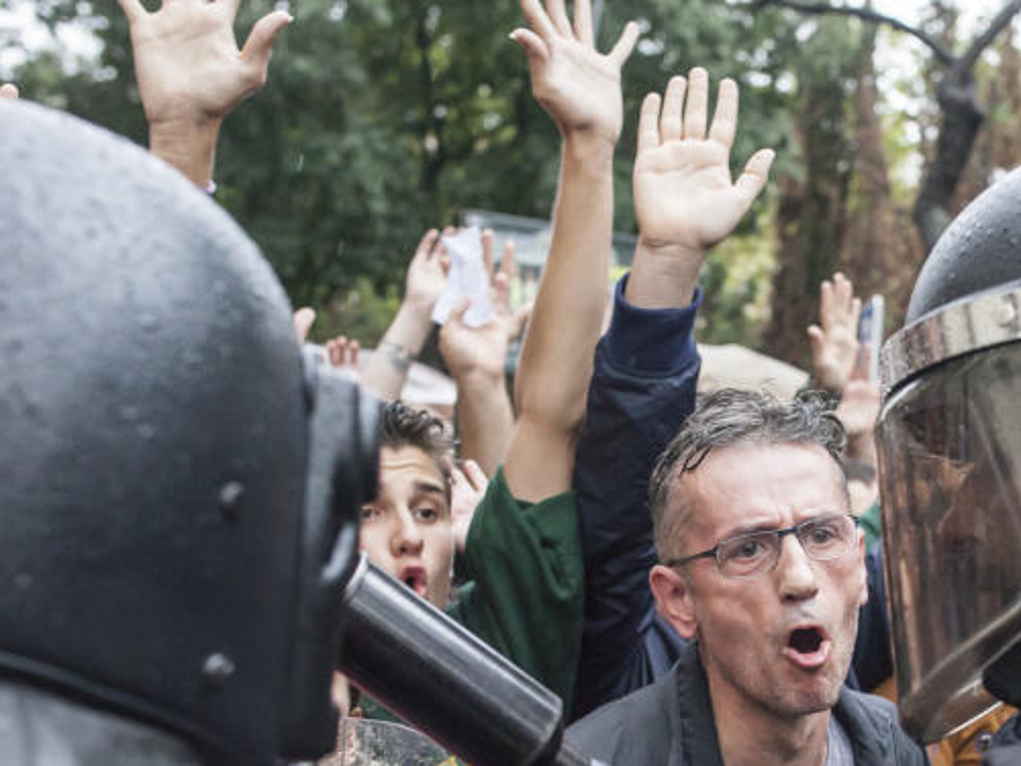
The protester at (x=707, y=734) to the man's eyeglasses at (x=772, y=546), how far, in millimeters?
Approximately 163 millimeters.
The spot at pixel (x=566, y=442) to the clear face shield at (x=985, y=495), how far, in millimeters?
Approximately 818 millimeters.
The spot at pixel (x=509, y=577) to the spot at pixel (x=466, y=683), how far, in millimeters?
Approximately 712 millimeters.
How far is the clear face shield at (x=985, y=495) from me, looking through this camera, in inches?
Approximately 59.3 inches.
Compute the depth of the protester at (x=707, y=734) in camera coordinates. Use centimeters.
Approximately 210.4 centimeters.
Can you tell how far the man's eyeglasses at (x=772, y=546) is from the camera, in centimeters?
Approximately 216.2 centimeters.
